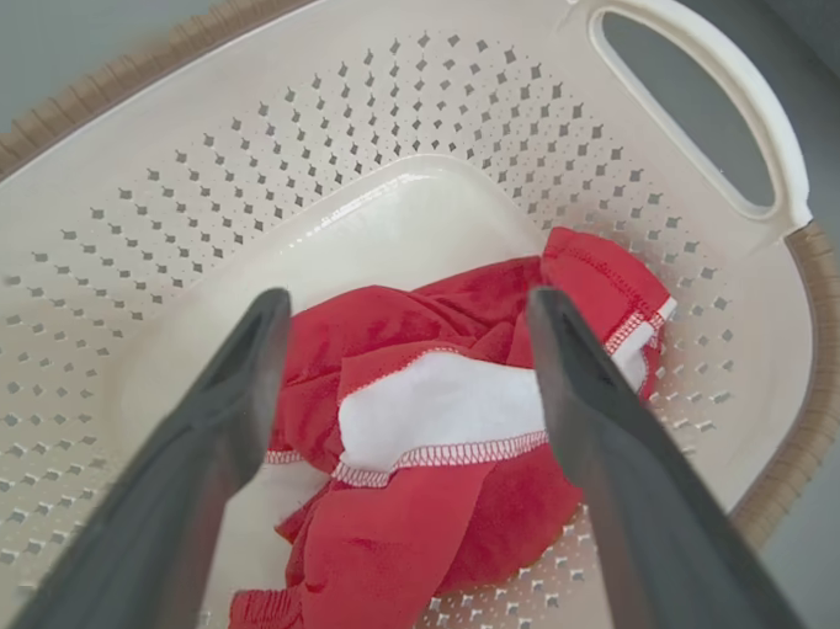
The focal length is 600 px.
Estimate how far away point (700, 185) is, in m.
0.223
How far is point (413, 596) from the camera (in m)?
0.214
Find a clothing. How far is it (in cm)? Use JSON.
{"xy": [407, 545], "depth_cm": 21.5}
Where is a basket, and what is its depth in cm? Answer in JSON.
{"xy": [174, 52], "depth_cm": 19.8}
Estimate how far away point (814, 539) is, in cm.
34.5
